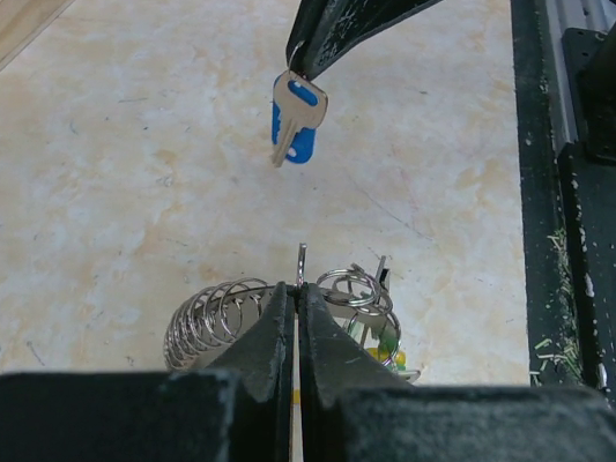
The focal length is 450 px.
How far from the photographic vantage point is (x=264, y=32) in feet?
1.506

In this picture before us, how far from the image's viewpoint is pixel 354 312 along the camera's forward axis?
0.493ft

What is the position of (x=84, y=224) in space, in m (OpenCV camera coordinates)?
(-0.155, -0.004, 0.308)

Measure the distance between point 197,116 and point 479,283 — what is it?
25.8 cm

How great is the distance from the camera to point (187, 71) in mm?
415

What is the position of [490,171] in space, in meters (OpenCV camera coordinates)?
(0.147, -0.048, 0.366)

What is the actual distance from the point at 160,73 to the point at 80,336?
0.254m

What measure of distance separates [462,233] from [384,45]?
0.770 ft

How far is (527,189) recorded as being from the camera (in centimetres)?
38.0

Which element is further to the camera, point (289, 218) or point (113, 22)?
point (113, 22)

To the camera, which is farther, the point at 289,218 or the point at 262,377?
the point at 289,218

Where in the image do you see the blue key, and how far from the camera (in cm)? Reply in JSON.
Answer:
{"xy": [295, 125], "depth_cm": 19.4}

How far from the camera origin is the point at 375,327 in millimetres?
155

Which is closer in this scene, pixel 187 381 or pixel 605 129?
pixel 187 381

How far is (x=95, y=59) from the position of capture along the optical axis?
1.363 feet

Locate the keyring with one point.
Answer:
(209,312)

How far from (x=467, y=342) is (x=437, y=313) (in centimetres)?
2.5

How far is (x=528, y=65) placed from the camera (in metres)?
0.486

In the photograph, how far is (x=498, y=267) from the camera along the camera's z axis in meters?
0.313
